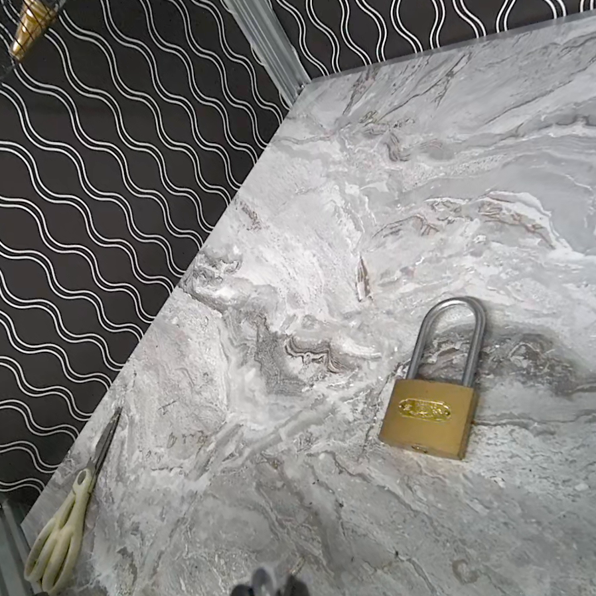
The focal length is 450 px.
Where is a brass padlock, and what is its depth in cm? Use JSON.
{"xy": [429, 409], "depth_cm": 30.0}
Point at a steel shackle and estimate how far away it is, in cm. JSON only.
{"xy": [473, 304], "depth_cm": 32.5}
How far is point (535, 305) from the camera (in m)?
0.307
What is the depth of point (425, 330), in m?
0.339
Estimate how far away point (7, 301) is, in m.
0.549
